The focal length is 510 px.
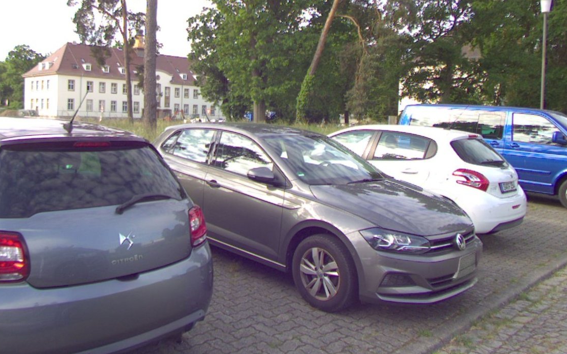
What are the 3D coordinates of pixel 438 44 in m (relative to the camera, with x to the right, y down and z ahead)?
(12.94, -10.94, 44.96)

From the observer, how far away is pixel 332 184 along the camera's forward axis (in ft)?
14.9

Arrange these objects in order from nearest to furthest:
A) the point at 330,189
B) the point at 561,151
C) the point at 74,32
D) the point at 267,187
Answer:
the point at 330,189 → the point at 267,187 → the point at 561,151 → the point at 74,32

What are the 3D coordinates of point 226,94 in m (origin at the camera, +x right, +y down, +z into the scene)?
(-7.83, -10.82, 68.37)

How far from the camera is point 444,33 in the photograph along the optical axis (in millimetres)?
50504

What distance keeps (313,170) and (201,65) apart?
6386cm

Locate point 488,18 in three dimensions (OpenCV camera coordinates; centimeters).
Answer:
(1824, -1394, 4839)

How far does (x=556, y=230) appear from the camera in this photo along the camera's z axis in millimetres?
8463

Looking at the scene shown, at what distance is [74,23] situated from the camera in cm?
4766

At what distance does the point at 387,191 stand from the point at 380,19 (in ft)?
125

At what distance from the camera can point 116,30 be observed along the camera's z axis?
5117cm

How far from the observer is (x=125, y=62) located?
49053 mm

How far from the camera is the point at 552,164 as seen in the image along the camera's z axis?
10899 mm

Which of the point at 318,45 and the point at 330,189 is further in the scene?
the point at 318,45

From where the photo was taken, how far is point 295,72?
1652 inches

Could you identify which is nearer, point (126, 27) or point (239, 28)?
point (239, 28)

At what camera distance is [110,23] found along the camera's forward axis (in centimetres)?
5001

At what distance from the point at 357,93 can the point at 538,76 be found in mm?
19333

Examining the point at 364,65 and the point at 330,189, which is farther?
the point at 364,65

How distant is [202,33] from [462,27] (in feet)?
104

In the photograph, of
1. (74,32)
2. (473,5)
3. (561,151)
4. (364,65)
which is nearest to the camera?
(561,151)

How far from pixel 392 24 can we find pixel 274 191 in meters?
38.5

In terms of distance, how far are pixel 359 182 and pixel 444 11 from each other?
49611mm
